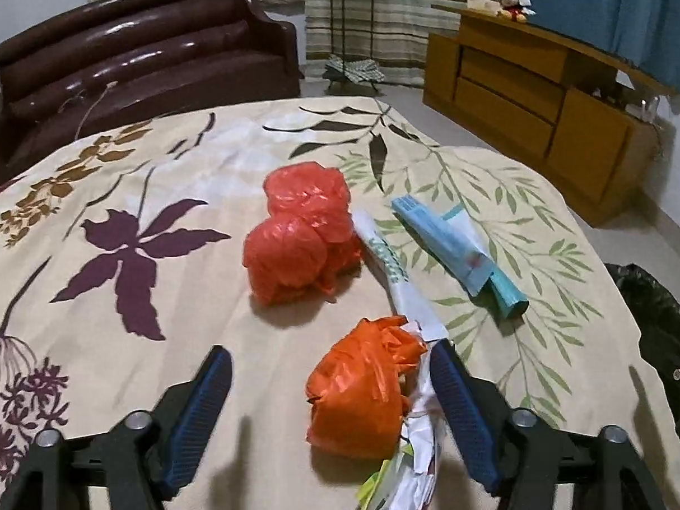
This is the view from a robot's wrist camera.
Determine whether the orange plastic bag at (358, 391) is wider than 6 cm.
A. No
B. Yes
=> A.
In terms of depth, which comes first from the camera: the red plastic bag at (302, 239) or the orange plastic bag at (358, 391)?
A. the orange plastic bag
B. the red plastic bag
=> A.
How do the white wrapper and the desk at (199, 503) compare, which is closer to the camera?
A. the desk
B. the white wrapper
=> A.
